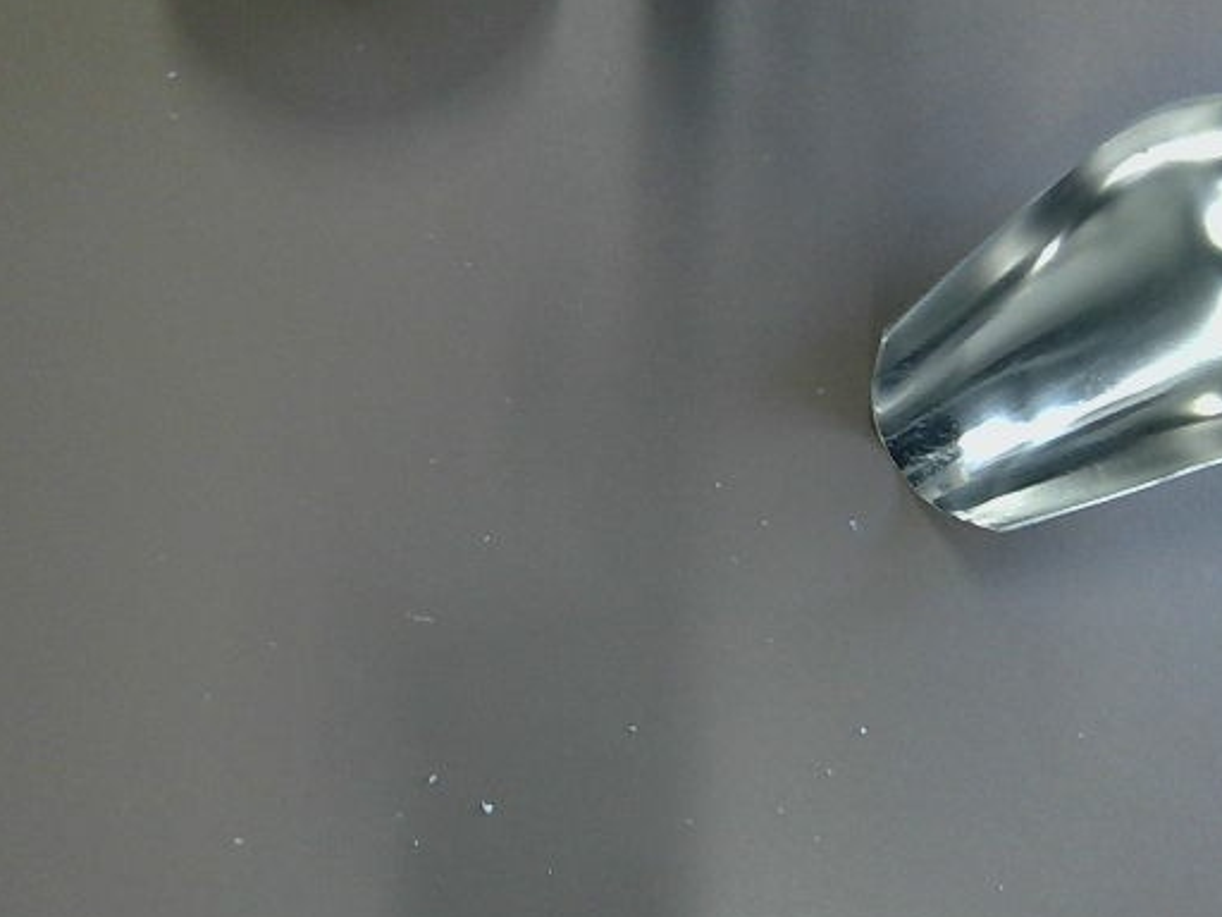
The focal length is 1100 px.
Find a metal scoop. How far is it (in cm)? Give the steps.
Pixel: (1144, 309)
Opposite edges: (1113, 137), (1221, 461)
Apparent size = √((1221 − 1113)² + (461 − 137)²) = 342 px
Physical size ≈ 9.8 cm
Distance from the camera = focal length × physical size ÷ apparent size = 1100 × 9.8 ÷ 342 = 31.5 cm
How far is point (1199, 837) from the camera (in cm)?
33.1
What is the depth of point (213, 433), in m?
0.358
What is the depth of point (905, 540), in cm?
34.3
